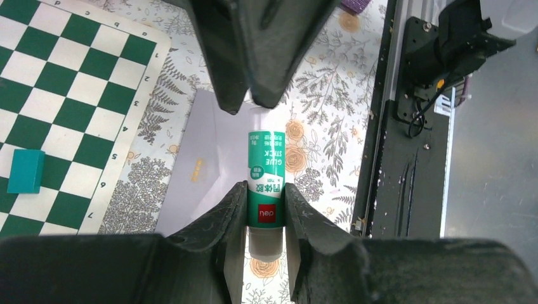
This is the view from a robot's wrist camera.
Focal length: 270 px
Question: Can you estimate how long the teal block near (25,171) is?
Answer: Around 5.0 cm

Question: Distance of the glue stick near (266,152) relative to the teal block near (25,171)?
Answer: Around 32.3 cm

